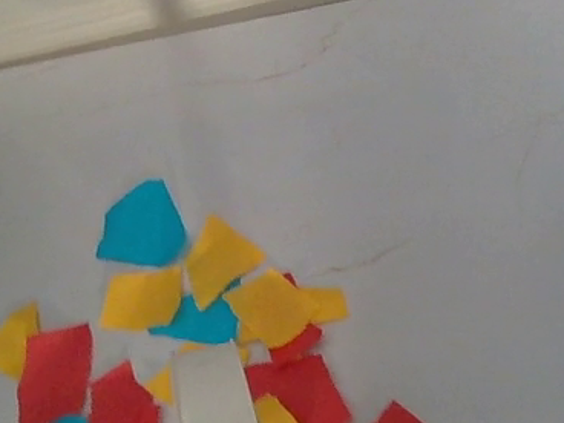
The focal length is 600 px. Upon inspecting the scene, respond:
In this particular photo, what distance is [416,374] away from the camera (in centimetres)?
30.7

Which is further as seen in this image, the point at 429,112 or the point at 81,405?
the point at 429,112

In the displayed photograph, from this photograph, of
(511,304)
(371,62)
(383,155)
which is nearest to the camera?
(511,304)

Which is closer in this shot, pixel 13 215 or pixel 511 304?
pixel 511 304

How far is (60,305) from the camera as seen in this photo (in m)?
0.39

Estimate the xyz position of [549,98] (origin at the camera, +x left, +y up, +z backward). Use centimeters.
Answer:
(-16.2, 6.8, -37.9)

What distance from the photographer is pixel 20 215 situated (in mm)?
446

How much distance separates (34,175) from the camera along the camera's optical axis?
465 millimetres

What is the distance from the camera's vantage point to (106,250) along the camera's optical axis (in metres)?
0.41

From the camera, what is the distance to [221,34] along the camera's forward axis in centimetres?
49.4

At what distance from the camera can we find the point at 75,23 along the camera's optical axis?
52.5cm

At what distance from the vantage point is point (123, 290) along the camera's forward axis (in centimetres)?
38.2

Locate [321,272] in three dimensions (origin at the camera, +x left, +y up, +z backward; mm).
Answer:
(-23, -36, -354)

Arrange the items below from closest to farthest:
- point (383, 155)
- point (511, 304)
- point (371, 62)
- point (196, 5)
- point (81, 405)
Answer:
point (511, 304) → point (81, 405) → point (383, 155) → point (371, 62) → point (196, 5)

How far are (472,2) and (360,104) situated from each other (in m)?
0.11

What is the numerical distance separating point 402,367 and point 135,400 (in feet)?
0.50

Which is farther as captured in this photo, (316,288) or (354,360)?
(316,288)

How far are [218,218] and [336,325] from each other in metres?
0.11

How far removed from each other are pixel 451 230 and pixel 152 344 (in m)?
0.19

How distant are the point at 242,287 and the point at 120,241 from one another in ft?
0.33

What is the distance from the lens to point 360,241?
0.36m

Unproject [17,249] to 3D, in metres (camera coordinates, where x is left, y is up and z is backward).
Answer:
(0.193, -0.027, -0.428)

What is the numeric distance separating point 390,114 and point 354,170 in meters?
0.05
